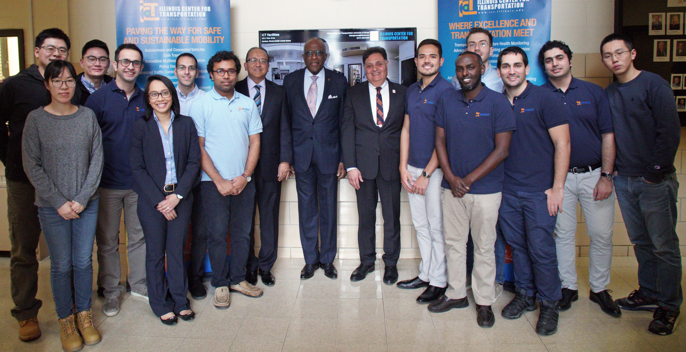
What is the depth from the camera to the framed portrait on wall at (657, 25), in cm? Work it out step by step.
Edge pixels: (657, 12), (657, 35)
Actual size across the view ≈ 18.3 cm
Apparent size = 35 − 12 = 23 px
Focal length ≈ 410 px
Depth = focal length × actual size / apparent size = 410 × 18.3 / 23 = 326.2 cm
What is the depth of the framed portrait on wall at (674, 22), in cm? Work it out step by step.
Edge pixels: (675, 12), (675, 34)
Actual size across the view ≈ 18.1 cm
Apparent size = 34 − 12 = 22 px
Depth = focal length × actual size / apparent size = 410 × 18.1 / 22 = 337.3 cm
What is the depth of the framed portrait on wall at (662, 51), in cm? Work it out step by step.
Edge pixels: (661, 39), (661, 61)
Actual size across the view ≈ 18.5 cm
Apparent size = 61 − 39 = 22 px
Depth = focal length × actual size / apparent size = 410 × 18.5 / 22 = 344.8 cm
